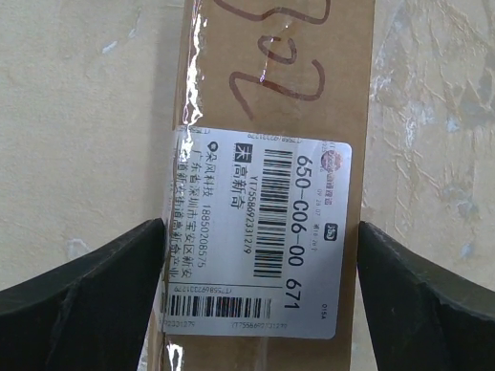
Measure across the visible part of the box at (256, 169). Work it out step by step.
Physical size ≈ 6.9 cm
Opposite edges: (174, 164), (361, 177)
Size in pixels = √((361 - 174)² + (177 - 164)²) = 187 px
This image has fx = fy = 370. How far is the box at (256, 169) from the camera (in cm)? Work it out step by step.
Depth = focal length × physical size / size in pixels = 370 × 6.9 / 187 = 13.7 cm
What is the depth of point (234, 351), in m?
0.14
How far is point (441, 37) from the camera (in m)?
0.22
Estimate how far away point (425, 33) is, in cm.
22.2
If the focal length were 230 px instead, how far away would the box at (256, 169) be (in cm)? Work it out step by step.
Depth = focal length × physical size / size in pixels = 230 × 6.9 / 187 = 8.5 cm
